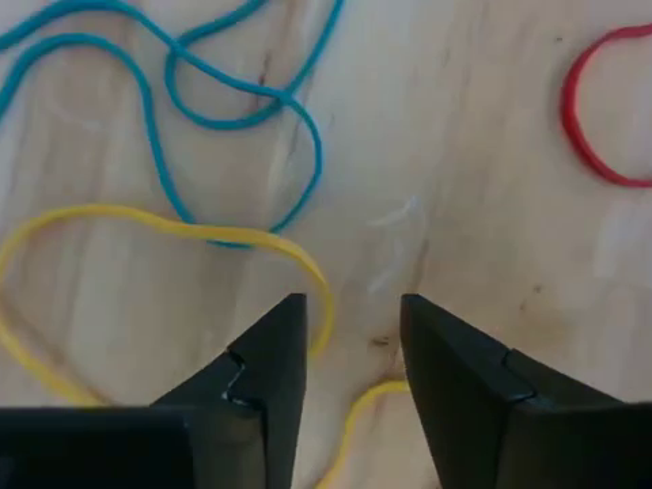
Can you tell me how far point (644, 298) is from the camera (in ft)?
0.39

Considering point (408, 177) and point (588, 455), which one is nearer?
point (588, 455)

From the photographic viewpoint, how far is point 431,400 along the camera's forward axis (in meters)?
0.09

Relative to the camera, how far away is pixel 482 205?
118 millimetres

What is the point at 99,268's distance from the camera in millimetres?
120

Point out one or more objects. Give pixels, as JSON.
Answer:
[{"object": "yellow band", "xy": [198, 231]}]

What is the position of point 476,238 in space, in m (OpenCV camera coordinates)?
(0.040, -0.002, 0.118)

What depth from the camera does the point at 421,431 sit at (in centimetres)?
12.0

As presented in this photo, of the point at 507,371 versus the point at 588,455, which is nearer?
the point at 588,455

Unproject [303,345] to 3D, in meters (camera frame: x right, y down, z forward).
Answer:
(-0.004, 0.020, 0.088)

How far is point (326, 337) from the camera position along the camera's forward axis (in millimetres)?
119

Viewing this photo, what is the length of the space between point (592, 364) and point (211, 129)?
120 millimetres

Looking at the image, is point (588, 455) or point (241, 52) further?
point (241, 52)

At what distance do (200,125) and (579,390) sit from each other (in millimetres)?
104

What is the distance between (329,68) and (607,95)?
0.242 feet

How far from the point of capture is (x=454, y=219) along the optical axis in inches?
4.64

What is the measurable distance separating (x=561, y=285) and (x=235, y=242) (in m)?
0.09

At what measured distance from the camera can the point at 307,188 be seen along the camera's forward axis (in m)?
0.12
